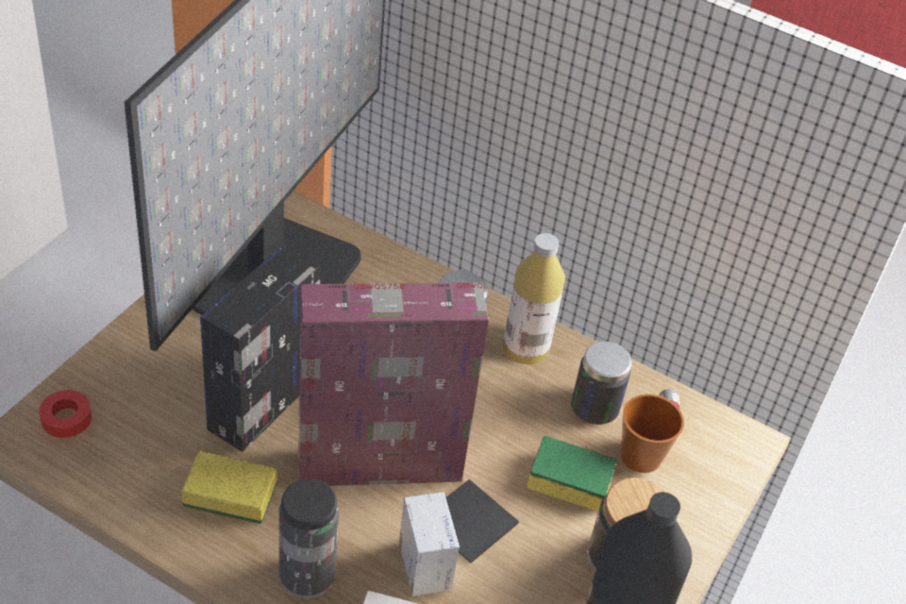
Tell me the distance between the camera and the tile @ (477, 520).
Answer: 160cm.
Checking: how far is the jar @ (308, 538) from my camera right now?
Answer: 142cm.
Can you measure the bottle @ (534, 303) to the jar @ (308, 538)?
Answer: 46cm.
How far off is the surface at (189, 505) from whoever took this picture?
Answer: 158cm.
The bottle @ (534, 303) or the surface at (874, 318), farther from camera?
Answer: The surface at (874, 318).
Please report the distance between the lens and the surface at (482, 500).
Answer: 162cm.
